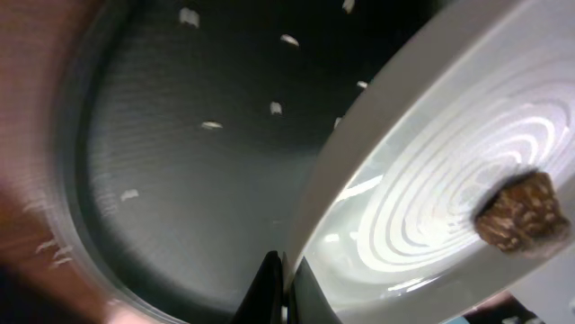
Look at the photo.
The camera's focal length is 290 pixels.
Q1. Estimate how far from the lens pixel (112,164) is. I need it in cm. No need to be exact. Spell it out.
A1. sixteen centimetres

Q2. Depth estimate for pixel (201,92), please. I need it in cm. No need to be exact. Spell it out.
A2. fifteen centimetres

Q3. distance camera pixel (198,113)
I need it in cm. No need to be exact. Spell it out.
A3. fifteen centimetres

Q4. what is distance of pixel (428,289) to the camera
I need it in cm. No need to be exact. Spell it out.
A4. seventeen centimetres

Q5. How far is pixel (468,291) from where the picture was taken? I need it in cm. No need to be exact. Spell it out.
A5. seventeen centimetres

